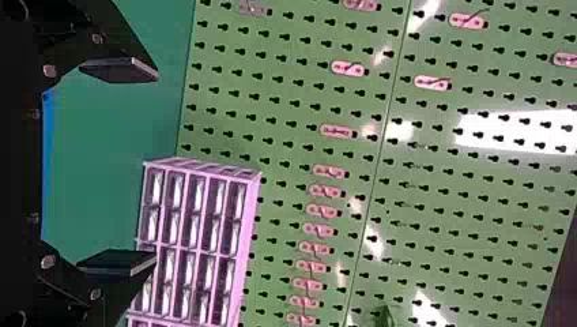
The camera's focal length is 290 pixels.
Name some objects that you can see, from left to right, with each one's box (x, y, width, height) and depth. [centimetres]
- pink storage rack: [127, 158, 134, 169], 59.3 cm
- green pegboard: [178, 0, 399, 327], 71.5 cm
- pink pegboard hook: [288, 296, 32, 13], 76.9 cm
- pink pegboard hook: [293, 278, 31, 14], 76.4 cm
- pink pegboard hook: [295, 260, 34, 14], 75.8 cm
- pink pegboard hook: [299, 241, 33, 15], 75.2 cm
- pink pegboard hook: [303, 223, 34, 15], 74.6 cm
- pink pegboard hook: [306, 203, 33, 16], 74.0 cm
- pink pegboard hook: [309, 184, 35, 15], 73.5 cm
- pink pegboard hook: [313, 165, 35, 15], 72.9 cm
- pink pegboard hook: [320, 124, 37, 15], 71.7 cm
- pink pegboard hook: [331, 60, 35, 18], 69.9 cm
- pink pegboard hook: [414, 75, 38, 18], 69.3 cm
- pink pegboard hook: [449, 10, 40, 20], 67.3 cm

